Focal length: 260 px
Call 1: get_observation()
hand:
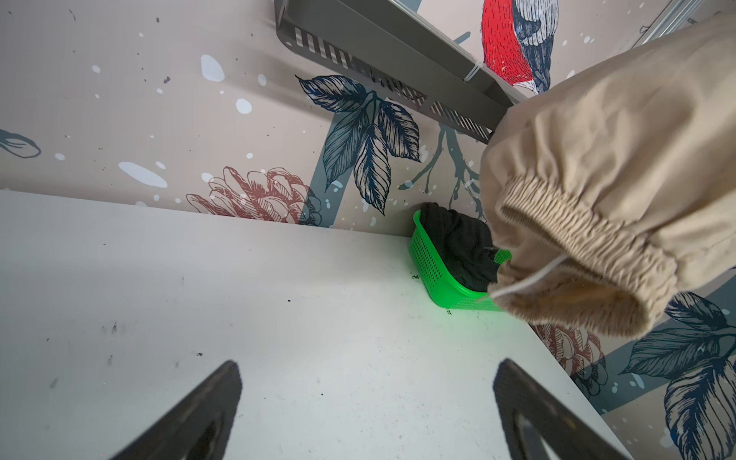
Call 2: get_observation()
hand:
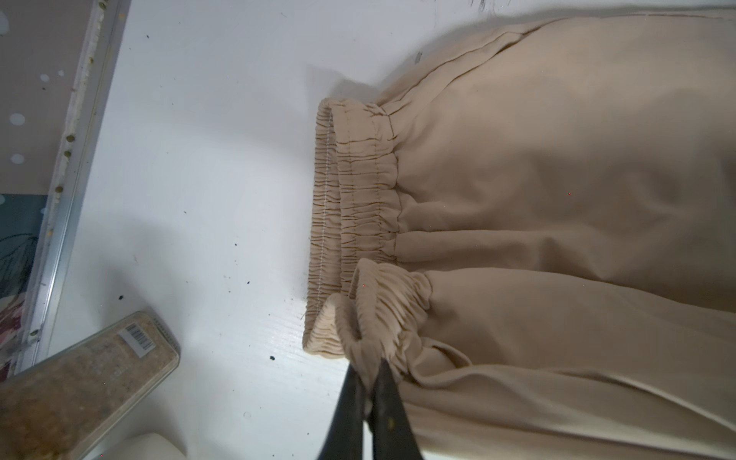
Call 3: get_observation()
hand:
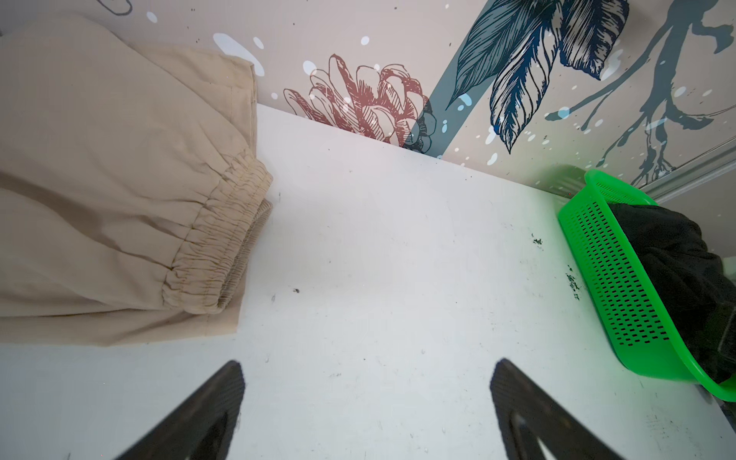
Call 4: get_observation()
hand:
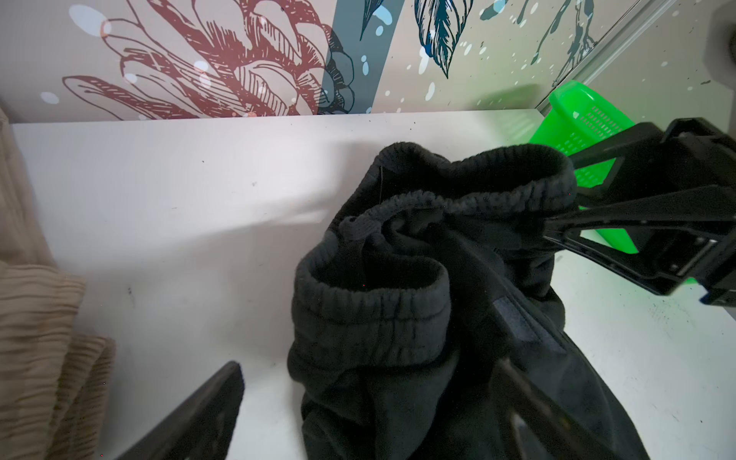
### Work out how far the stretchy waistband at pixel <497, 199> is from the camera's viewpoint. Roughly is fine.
18cm

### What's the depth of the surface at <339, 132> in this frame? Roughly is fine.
32cm

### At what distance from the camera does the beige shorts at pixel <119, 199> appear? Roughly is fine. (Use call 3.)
21cm

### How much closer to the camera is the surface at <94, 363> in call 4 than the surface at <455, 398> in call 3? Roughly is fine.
16cm

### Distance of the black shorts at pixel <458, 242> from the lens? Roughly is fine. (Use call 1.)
71cm

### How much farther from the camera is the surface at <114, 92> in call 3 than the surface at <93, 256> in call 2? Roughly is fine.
5cm

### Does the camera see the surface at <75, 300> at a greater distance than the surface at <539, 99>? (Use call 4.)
No

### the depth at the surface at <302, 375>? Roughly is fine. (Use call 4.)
14cm

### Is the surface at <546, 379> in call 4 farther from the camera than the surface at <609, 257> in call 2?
No

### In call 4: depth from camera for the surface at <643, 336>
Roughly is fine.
35cm

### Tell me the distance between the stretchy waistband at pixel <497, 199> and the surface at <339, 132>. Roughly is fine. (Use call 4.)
21cm

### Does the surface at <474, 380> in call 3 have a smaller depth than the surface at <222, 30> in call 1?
Yes

